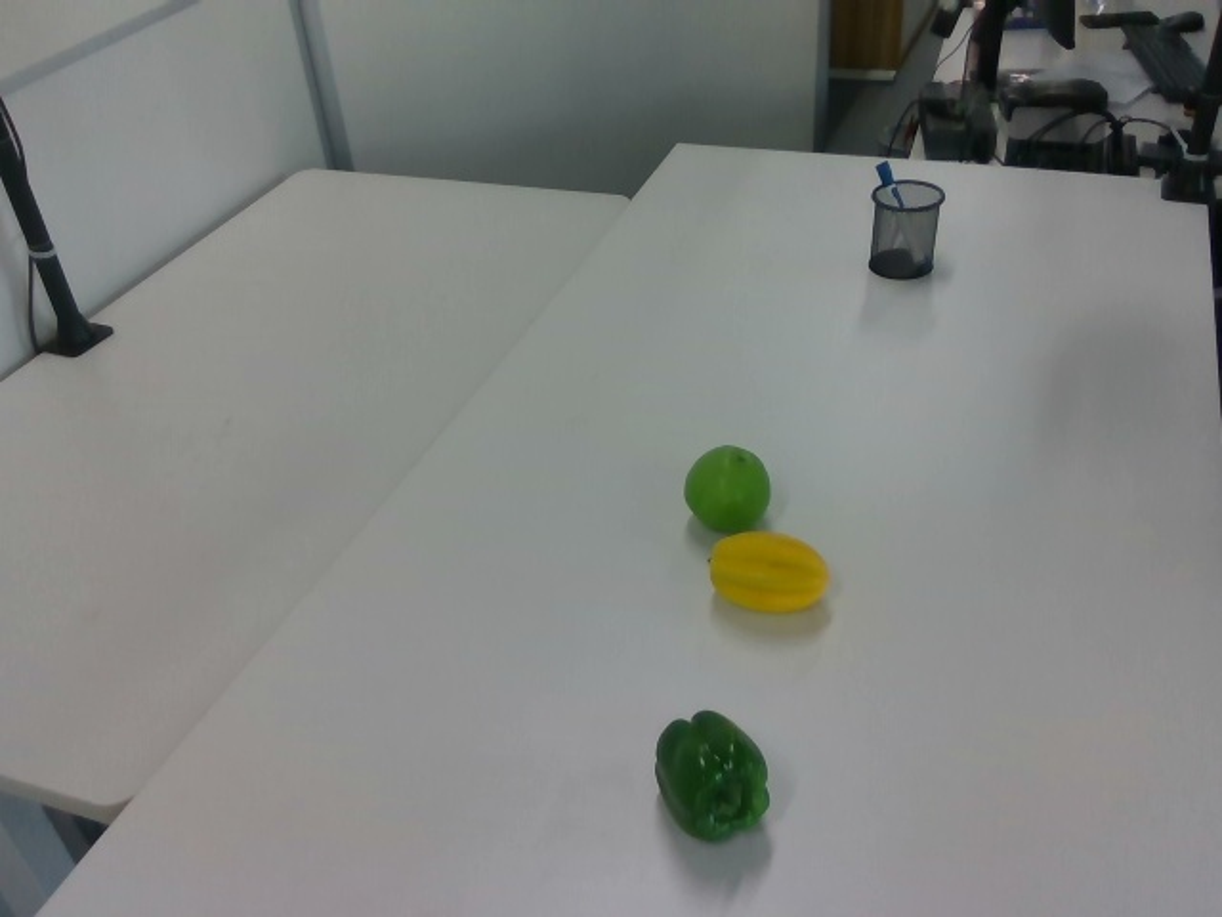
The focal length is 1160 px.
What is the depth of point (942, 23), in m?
1.128
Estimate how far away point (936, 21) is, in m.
1.131
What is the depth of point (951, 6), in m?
1.119
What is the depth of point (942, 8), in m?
1.125
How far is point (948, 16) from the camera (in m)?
1.123
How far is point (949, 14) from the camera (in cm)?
112.1
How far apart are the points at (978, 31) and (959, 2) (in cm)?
9.6
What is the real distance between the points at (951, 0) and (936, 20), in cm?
2.2
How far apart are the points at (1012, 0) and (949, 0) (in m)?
0.101
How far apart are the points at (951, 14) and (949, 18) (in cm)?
0.4
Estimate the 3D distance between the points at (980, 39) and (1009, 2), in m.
0.044
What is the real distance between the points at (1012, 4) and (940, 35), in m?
0.106
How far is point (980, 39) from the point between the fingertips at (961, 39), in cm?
4.3
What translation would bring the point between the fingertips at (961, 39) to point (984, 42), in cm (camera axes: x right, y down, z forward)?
3.2, -0.6, 2.8
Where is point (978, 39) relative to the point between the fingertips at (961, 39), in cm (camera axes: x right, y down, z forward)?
2.7, -1.1, 3.1
